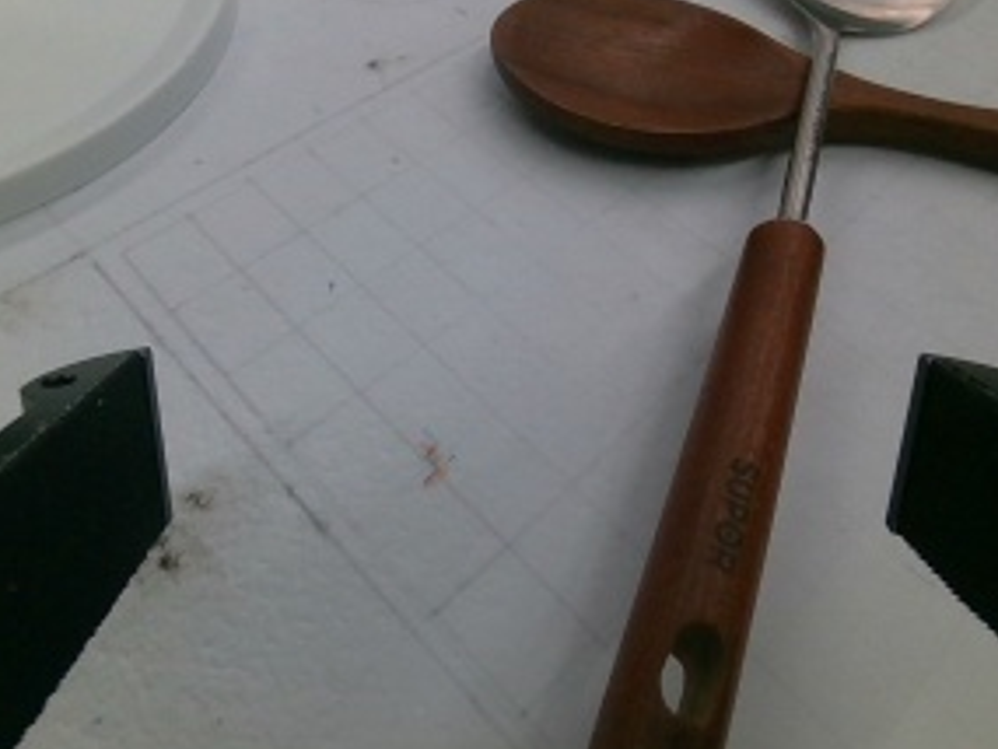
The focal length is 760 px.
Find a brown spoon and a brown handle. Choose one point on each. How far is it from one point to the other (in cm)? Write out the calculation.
Brown spoon: pixel (635, 68), depth ≈ 23.8 cm
Brown handle: pixel (702, 575), depth ≈ 12.1 cm
Gap across the image ≈ 12.4 cm
Depth gap = 23.8 - 12.1 = 11.7 cm
Straight-line distance = sqrt(gap across the image^2 + depth gap^2) = sqrt(12.4^2 + 11.7^2) = 17.0 cm
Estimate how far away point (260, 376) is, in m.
0.175
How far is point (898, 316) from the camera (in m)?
0.194
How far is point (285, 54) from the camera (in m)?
0.241
